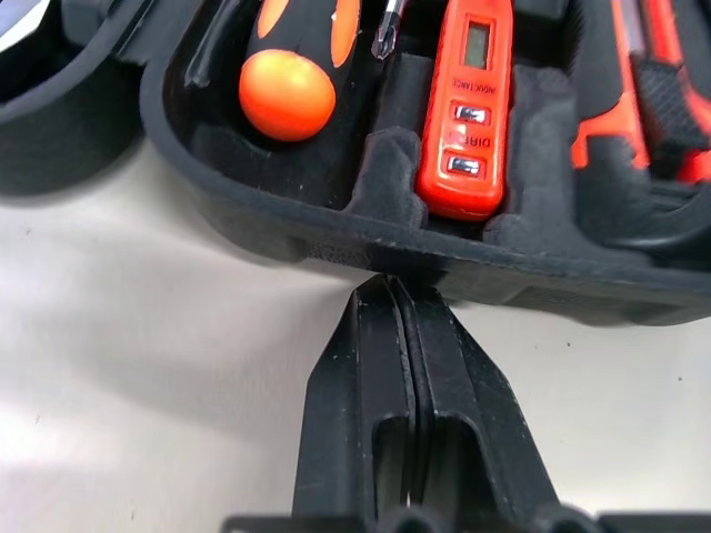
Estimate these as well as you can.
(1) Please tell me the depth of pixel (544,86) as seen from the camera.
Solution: 11.7 cm.
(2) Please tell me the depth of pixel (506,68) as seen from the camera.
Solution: 11.5 cm.
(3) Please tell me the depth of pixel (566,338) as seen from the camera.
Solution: 11.2 cm.
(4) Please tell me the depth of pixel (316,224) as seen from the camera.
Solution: 7.5 cm.
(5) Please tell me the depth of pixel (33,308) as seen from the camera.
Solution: 9.6 cm.
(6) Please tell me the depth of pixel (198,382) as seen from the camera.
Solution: 9.5 cm.
